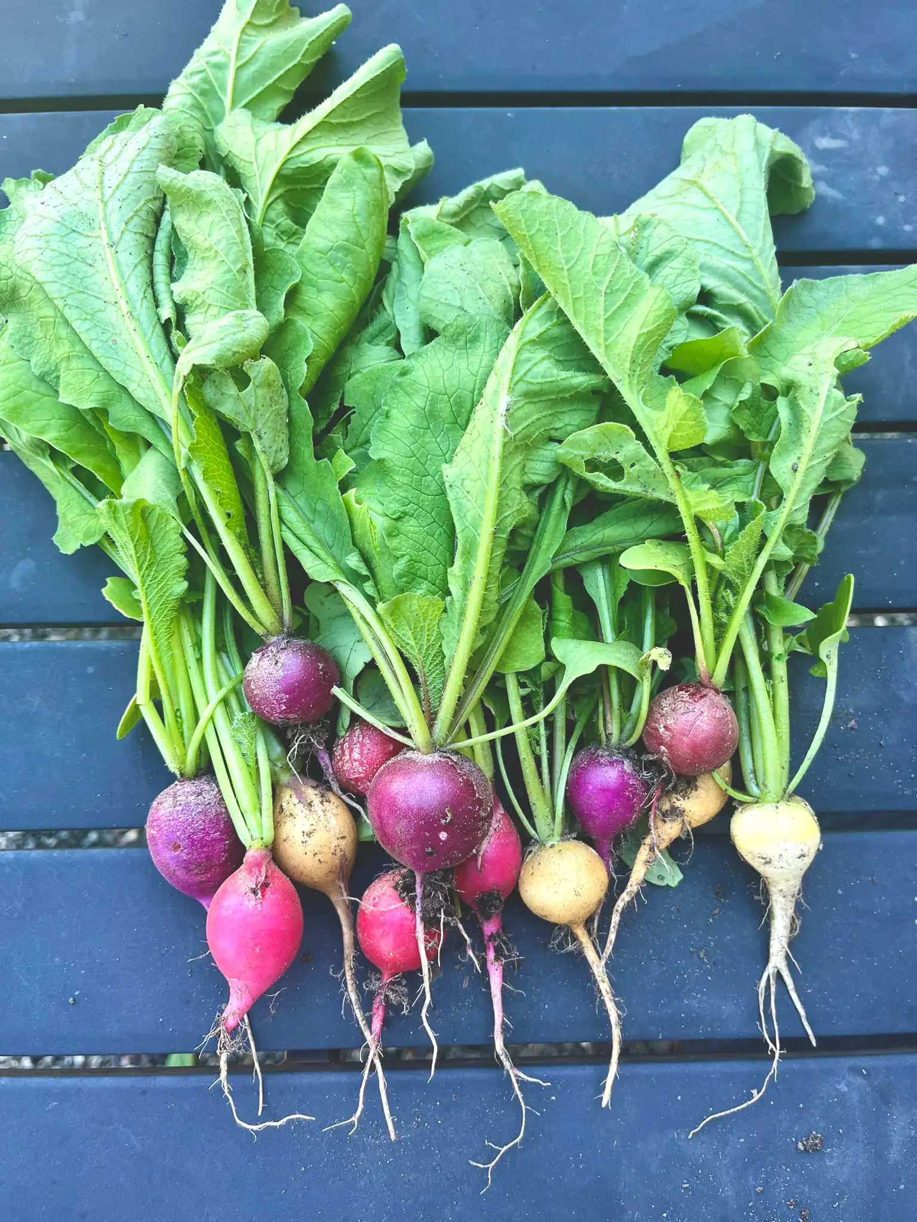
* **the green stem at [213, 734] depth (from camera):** 31.0 cm
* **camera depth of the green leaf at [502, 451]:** 27.7 cm
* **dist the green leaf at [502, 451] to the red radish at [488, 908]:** 13.2 cm
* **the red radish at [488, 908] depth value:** 30.9 cm
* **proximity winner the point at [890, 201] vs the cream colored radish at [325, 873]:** The cream colored radish at [325, 873]
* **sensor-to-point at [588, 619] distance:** 32.3 cm
